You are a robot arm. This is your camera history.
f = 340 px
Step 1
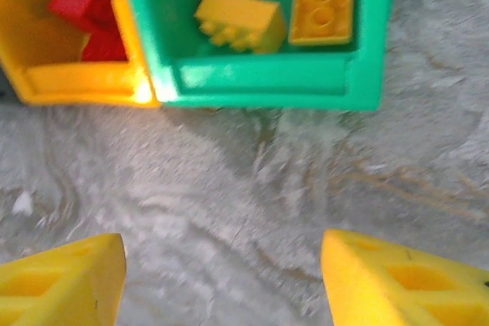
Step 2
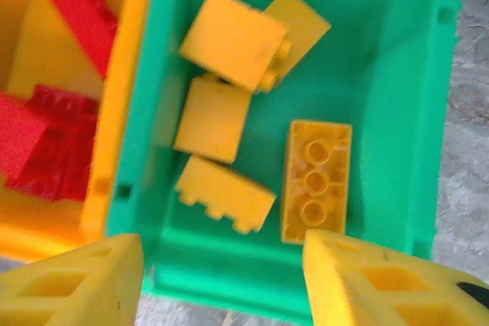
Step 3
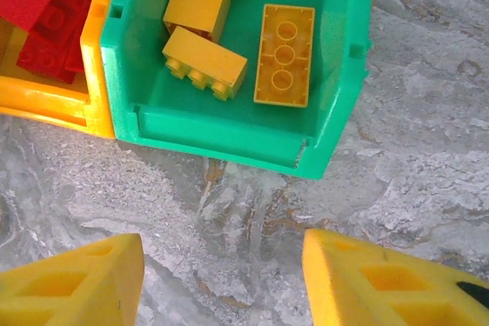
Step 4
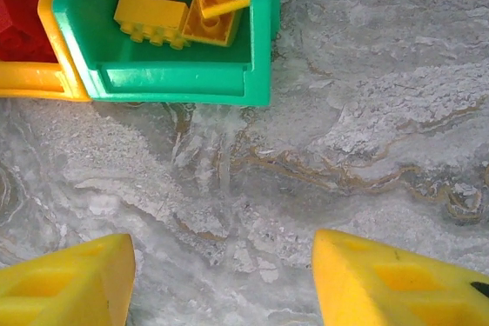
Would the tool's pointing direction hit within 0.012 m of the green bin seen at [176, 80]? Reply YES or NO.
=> NO
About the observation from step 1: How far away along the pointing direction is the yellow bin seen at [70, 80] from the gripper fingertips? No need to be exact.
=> 0.15 m
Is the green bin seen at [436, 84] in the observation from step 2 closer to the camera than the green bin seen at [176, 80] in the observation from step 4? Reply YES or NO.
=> YES
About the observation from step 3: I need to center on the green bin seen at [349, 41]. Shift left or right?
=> Right
